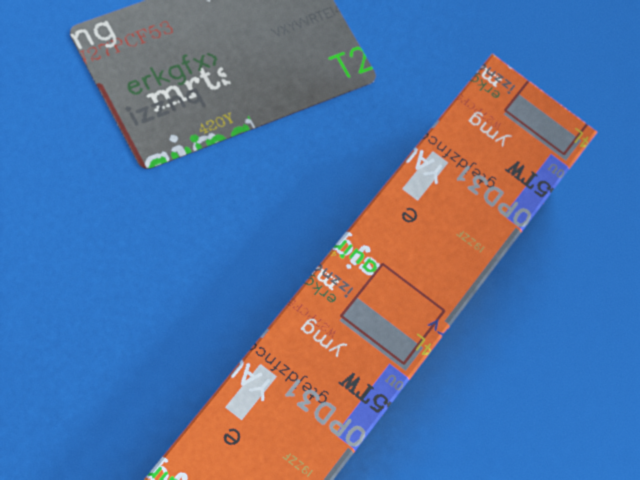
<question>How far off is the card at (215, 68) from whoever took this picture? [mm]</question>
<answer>633 mm.</answer>
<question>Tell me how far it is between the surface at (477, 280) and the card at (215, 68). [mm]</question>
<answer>118 mm.</answer>
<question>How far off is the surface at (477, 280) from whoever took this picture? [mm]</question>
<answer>574 mm.</answer>
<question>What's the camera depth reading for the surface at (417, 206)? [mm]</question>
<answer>580 mm.</answer>
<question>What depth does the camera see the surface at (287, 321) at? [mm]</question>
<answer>556 mm.</answer>
